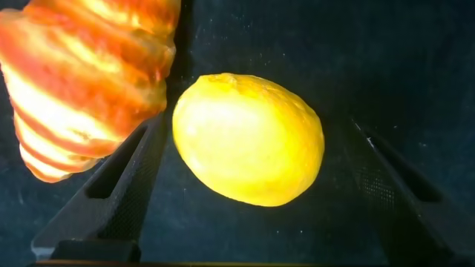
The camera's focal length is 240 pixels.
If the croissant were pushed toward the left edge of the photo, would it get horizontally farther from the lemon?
Yes.

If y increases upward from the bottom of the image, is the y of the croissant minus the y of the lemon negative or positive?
Positive.

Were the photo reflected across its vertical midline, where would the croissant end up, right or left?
Right.

